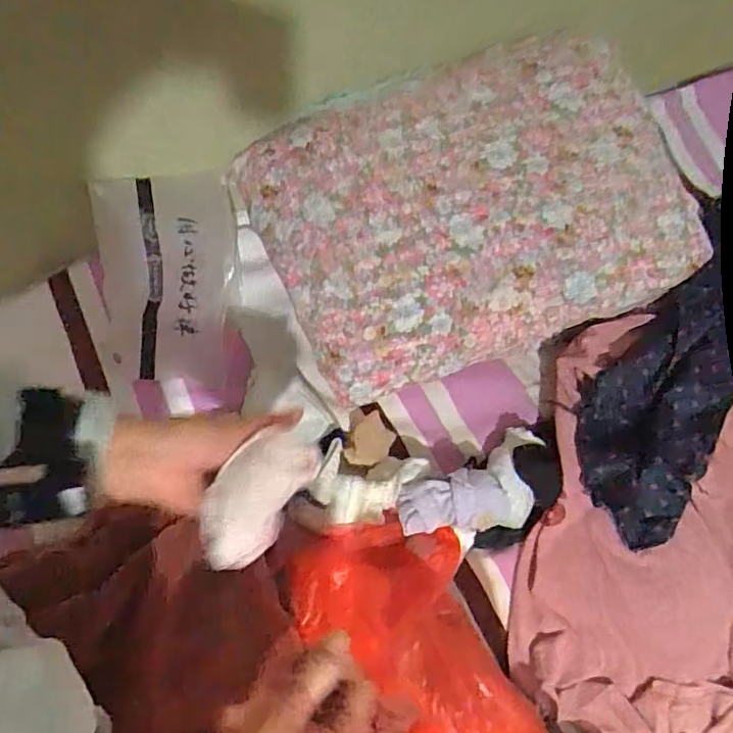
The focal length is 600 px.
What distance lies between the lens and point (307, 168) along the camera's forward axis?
604 mm

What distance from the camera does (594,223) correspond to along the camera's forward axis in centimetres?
59.9

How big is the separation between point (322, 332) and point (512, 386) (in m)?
0.251

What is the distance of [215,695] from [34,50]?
0.601m

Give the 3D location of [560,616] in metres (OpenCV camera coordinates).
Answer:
(0.196, 0.252, 0.608)

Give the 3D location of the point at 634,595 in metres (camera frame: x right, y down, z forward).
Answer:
(0.262, 0.224, 0.589)

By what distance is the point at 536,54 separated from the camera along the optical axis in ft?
2.169

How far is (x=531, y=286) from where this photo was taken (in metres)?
0.597

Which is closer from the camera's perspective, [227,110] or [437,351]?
[437,351]

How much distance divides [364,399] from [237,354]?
0.535ft

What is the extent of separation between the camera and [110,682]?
0.470 m

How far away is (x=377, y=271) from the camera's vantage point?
1.925 feet

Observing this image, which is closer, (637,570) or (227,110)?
(637,570)

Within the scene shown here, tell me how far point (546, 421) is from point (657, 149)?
31.0cm

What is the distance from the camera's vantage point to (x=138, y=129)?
64.5 centimetres

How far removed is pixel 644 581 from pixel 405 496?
0.246 m

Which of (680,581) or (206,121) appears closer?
(680,581)

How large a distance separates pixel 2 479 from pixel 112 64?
44.3cm

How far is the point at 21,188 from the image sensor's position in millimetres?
654

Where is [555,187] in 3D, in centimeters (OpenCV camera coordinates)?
(19.0, -18.0, 60.4)

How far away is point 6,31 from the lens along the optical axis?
55.5cm
